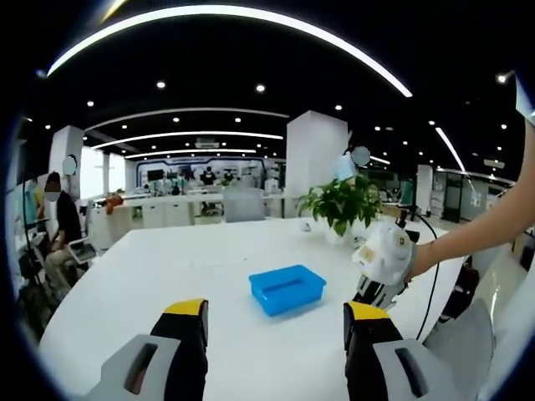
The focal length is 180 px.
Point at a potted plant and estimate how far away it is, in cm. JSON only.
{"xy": [343, 202], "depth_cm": 68.0}
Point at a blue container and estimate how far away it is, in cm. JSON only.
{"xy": [287, 288], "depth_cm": 45.9}
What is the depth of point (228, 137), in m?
4.826
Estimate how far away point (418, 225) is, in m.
1.172
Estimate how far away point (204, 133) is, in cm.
416.2
